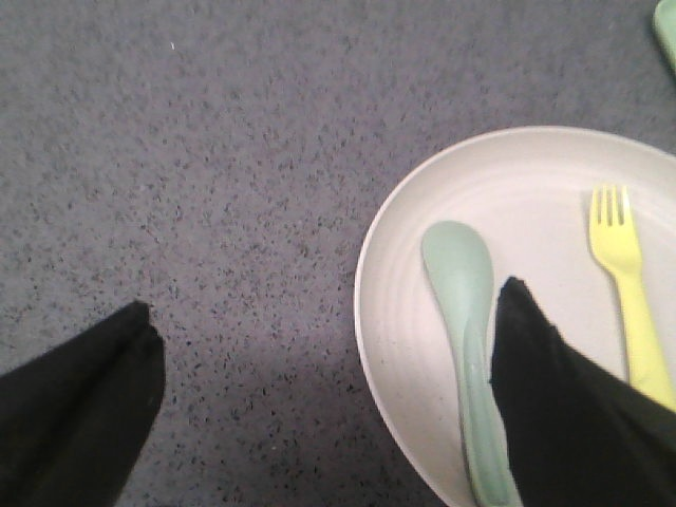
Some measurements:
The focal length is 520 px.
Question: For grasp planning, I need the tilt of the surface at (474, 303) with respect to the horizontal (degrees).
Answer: 10 deg

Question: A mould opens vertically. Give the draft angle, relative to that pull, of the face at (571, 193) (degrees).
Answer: 76 deg

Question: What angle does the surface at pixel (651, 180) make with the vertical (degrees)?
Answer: 41 deg

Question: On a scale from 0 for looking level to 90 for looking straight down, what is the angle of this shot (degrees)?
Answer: 62 deg

